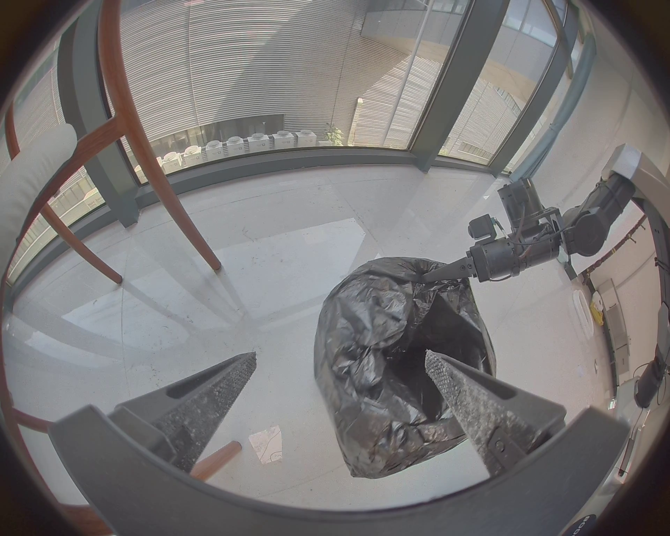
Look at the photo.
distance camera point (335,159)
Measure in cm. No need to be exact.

Around 74 cm.

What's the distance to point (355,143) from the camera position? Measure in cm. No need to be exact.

It's about 77 cm away.

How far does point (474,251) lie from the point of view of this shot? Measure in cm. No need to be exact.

It's 20 cm away.

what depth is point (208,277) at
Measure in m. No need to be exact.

It's about 0.41 m away.

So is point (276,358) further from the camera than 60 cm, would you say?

No.

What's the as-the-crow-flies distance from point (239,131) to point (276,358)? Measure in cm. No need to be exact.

Looks like 78 cm.

